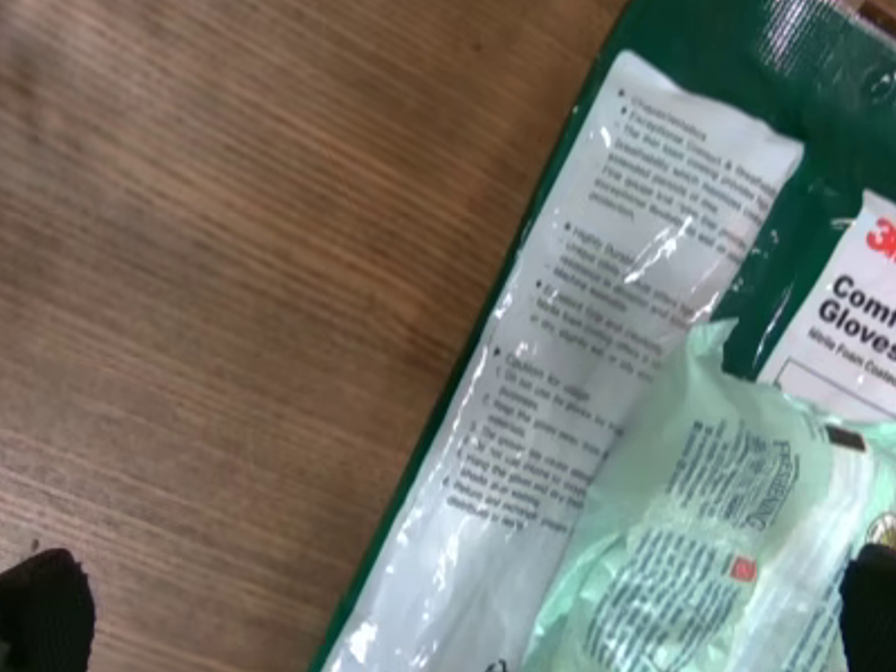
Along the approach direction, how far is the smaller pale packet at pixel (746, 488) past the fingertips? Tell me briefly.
Looks like 0.051 m.
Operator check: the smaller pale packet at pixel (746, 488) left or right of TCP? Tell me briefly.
Right.
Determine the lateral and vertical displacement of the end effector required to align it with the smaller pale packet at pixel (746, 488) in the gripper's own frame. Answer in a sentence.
Move the gripper 0.058 m to the right and 0.023 m down.
